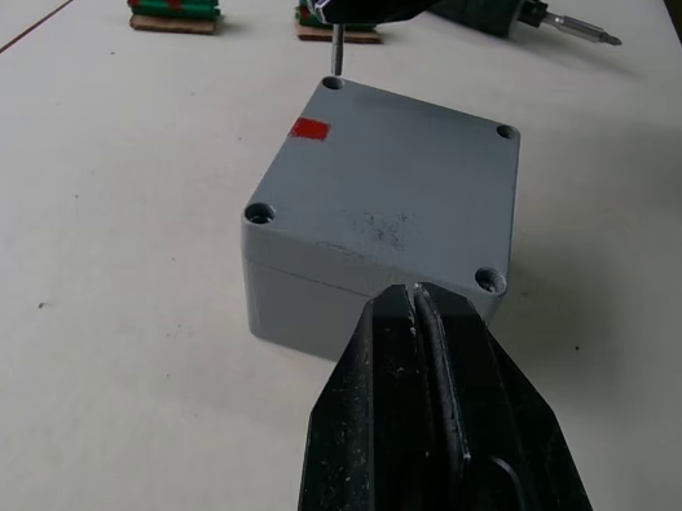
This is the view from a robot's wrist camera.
How far is the box at (x=377, y=228) from me, looking through this camera? Tell me briefly.
About 135 mm.
Measure the width of the lid at (x=403, y=171) from the image. Tell me briefly.
69 mm or so.
